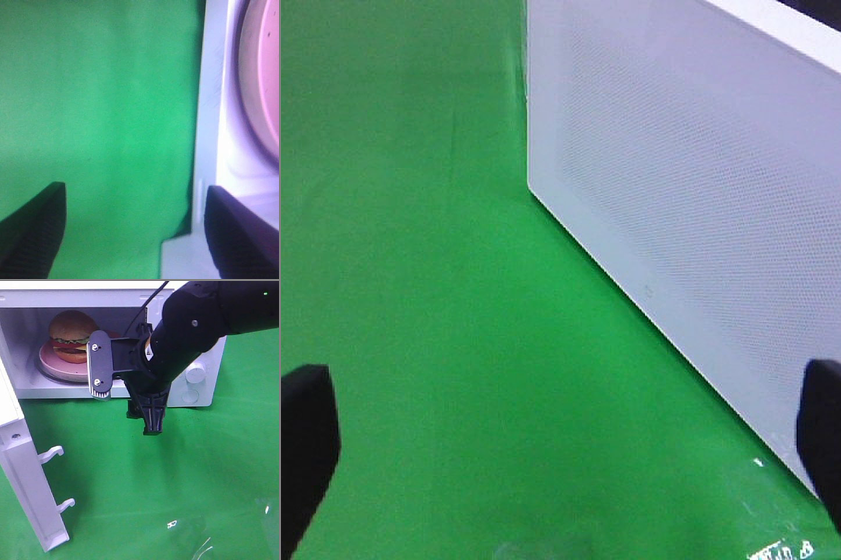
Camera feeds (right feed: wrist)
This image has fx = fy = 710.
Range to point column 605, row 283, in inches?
16.8 in.
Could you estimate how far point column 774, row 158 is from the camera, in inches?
10.4 in.
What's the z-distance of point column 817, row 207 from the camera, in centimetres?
25.6 cm.
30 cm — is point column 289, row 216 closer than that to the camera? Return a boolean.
False
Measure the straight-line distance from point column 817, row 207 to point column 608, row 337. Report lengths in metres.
0.162 m.
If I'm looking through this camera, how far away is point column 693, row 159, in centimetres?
30.8 cm.
